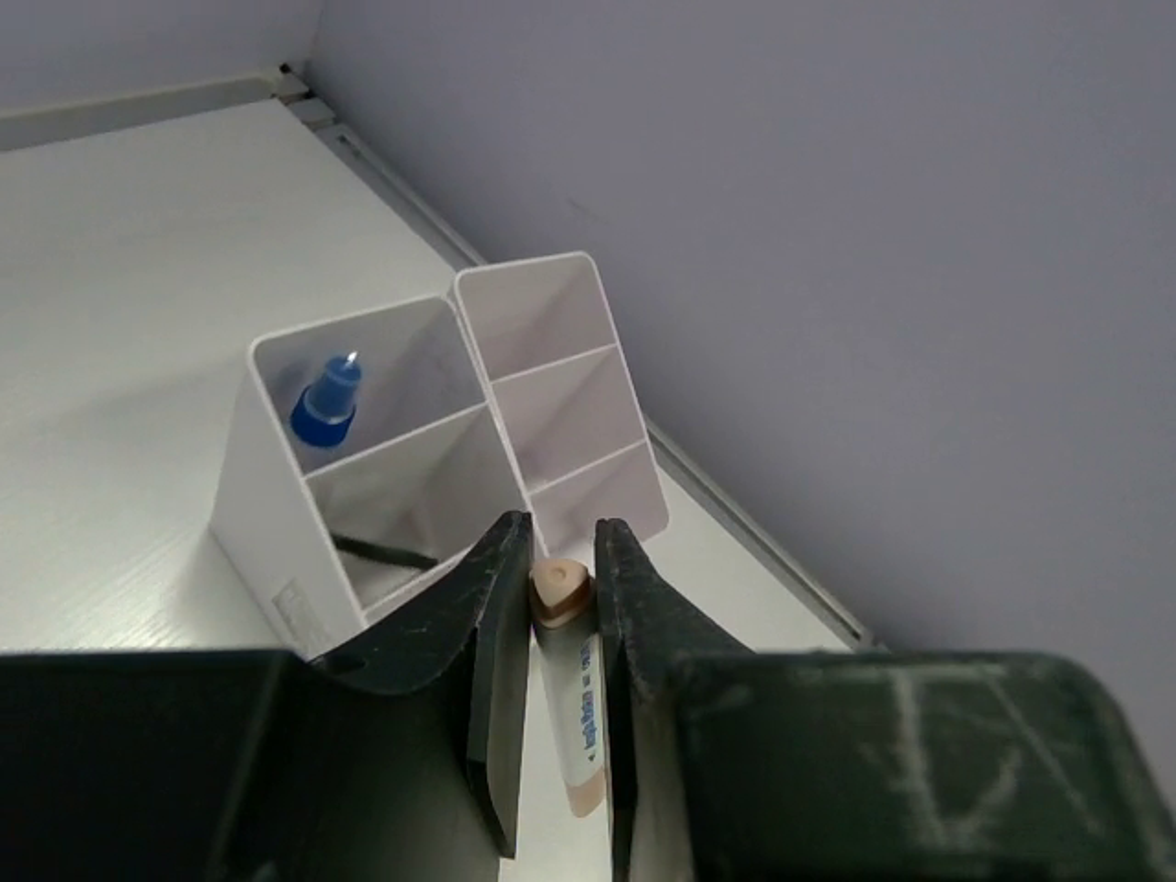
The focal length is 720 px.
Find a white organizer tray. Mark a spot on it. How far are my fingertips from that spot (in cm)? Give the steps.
Where the fingertips would meet: pixel (564, 530), depth ≈ 14.9 cm
White organizer tray: pixel (443, 441), depth ≈ 32.1 cm
Forward = object depth − fingertip depth = 32.1 − 14.9 = 17.2 cm
Right of the fingertips ≈ -6.1 cm
Down from the fingertips ≈ -2.1 cm
Straight-line distance = √(forward² + right² + down²) = √(17.2² + (-6.1)² + (-2.1)²) = 18.4 cm
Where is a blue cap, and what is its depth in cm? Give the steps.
Location: (324, 412)
Edge pixels: (309, 443), (354, 353)
Apparent span = √((354 − 309)² + (443 − 353)²) = 101 px
True span ≈ 4.0 cm
Distance = focal length × true span / apparent span = 720 × 4.0 / 101 = 28.5 cm
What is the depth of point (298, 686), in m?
0.04
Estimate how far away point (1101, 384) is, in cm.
42.2
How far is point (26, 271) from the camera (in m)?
0.36
